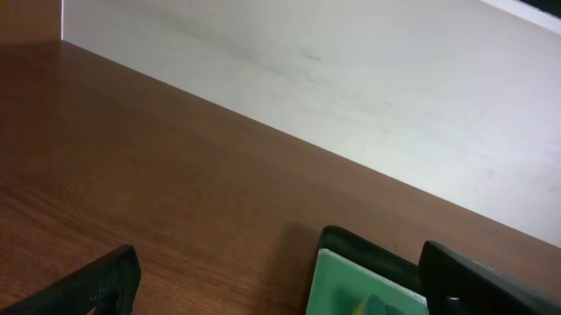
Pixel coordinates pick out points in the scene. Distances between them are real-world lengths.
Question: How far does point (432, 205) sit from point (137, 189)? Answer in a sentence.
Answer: A string stretched from point (137, 189) to point (432, 205) would measure 57.6 centimetres.

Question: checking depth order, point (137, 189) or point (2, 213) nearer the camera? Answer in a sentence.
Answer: Of point (2, 213) and point (137, 189), the one nearer the lens is point (2, 213).

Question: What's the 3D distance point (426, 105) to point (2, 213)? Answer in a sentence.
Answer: The actual distance between point (426, 105) and point (2, 213) is close to 65.6 centimetres.

